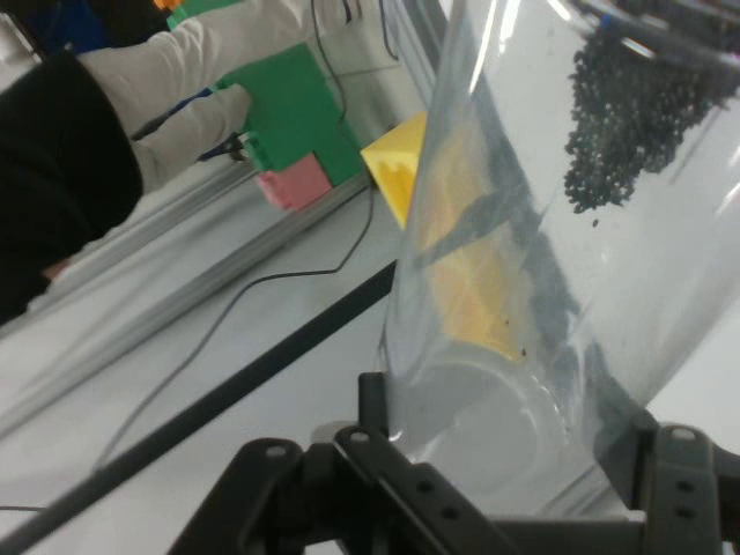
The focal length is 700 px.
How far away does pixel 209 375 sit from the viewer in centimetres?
189.8

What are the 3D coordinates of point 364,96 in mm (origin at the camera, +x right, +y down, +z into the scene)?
(-17, -586, 2260)

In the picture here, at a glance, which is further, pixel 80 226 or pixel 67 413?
pixel 67 413

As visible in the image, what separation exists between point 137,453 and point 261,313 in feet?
5.01

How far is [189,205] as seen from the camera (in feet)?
11.96

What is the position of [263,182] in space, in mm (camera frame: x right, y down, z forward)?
(-397, -356, 2599)

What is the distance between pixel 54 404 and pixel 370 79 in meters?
1.41

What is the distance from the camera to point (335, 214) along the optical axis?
2.53 m

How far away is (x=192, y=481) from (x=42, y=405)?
0.92 meters

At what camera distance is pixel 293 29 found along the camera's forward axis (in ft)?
6.01

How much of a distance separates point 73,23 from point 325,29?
158.0 centimetres

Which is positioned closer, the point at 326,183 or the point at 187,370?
the point at 187,370

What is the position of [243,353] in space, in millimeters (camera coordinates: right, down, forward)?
(-347, 208, 1918)

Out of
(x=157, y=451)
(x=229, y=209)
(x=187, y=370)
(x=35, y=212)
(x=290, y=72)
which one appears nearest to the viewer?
(x=157, y=451)

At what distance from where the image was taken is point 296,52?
232.3 cm

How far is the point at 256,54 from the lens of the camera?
1821 mm

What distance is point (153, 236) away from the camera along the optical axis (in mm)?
3473

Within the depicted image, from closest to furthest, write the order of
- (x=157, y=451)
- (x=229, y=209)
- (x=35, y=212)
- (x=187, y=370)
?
(x=157, y=451) → (x=35, y=212) → (x=187, y=370) → (x=229, y=209)

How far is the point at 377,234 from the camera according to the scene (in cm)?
220.3

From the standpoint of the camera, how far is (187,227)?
3350mm

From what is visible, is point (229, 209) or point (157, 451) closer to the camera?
point (157, 451)

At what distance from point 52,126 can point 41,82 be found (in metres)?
0.10

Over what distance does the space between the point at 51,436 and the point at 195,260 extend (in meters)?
1.01
